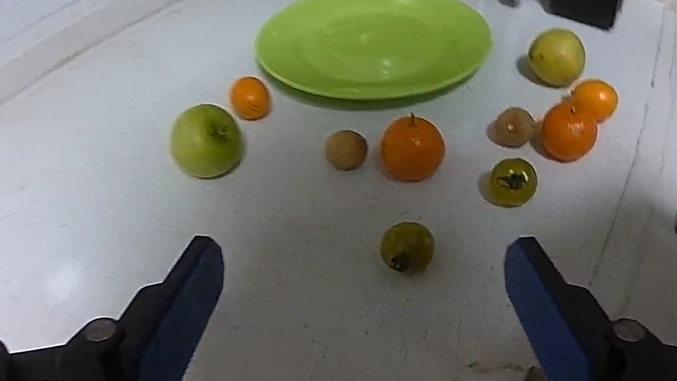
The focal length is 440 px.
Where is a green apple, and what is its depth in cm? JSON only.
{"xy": [208, 145], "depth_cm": 27.1}
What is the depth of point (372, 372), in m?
0.188
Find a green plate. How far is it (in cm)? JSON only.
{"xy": [358, 41], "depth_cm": 42.6}
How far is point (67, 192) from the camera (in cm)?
28.7
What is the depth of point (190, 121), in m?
0.273
